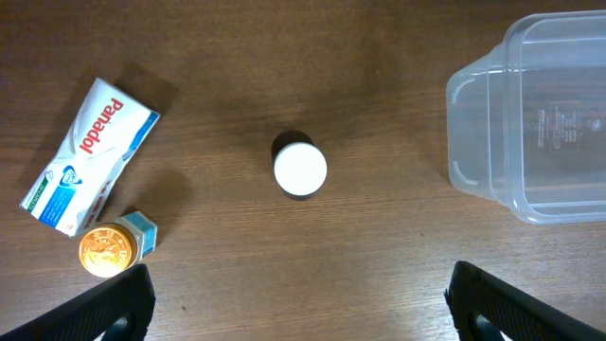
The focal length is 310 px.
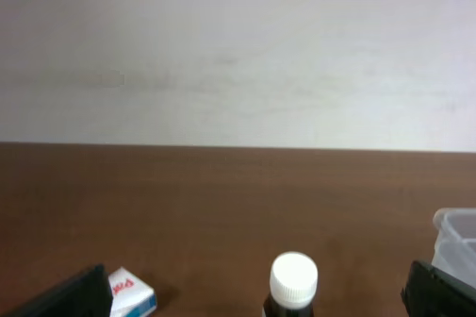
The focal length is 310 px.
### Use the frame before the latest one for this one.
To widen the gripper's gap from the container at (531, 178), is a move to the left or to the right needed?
Left

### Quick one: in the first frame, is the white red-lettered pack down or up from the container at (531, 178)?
Up

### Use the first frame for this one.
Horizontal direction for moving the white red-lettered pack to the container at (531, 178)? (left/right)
Right

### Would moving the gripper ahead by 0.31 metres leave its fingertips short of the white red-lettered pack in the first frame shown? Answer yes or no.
No

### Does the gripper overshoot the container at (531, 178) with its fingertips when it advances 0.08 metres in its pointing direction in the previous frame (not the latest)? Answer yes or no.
No

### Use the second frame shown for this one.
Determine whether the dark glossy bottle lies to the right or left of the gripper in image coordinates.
Right

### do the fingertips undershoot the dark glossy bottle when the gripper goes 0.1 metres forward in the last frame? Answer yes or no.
No

